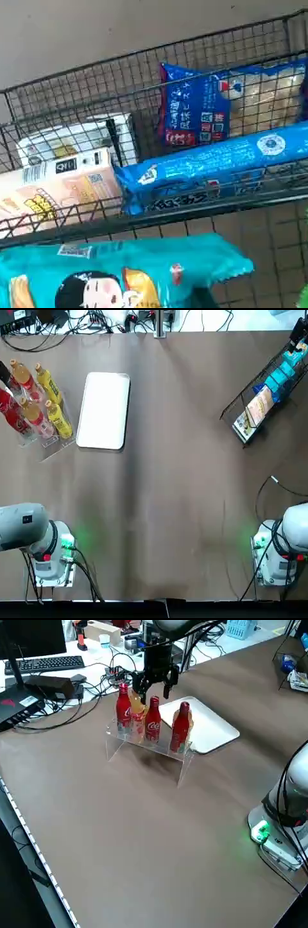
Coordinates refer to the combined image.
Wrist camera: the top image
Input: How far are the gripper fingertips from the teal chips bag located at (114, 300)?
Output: ~1.5 centimetres
